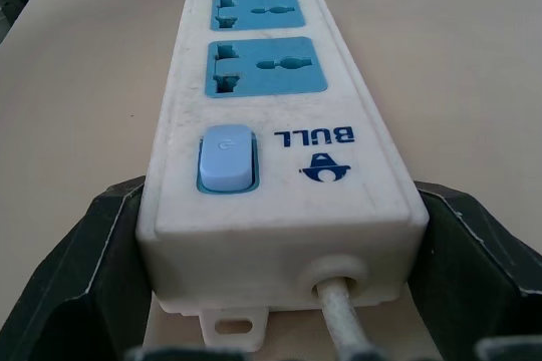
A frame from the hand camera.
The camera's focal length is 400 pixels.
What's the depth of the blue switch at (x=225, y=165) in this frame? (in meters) 0.078 meters
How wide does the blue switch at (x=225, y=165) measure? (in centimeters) 1.1 centimeters
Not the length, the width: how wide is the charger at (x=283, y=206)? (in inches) 2.2 inches
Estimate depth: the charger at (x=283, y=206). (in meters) 0.074 meters
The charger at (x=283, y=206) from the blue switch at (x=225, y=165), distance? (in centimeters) 1.4 centimeters
